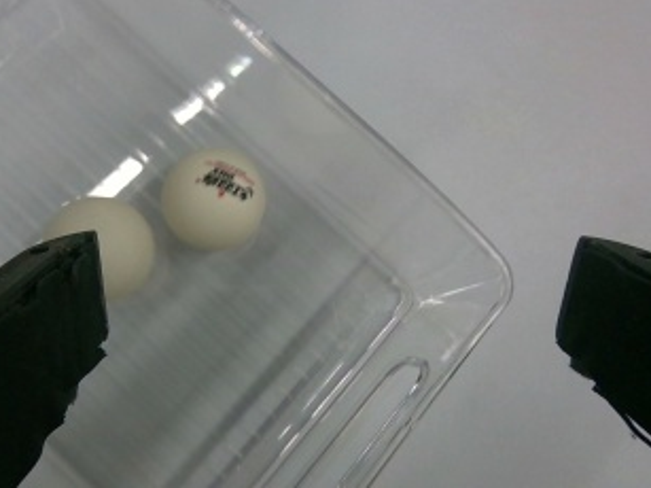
**Put a dot at the midpoint of the plain white ball at (102, 215) and the white ping-pong ball at (215, 196): is the plain white ball at (102, 215) to the dot's left or right?**
left

**Is it wrong to say that the plain white ball at (102, 215) sits left of the white ping-pong ball at (215, 196) from the camera's point of view?**
no

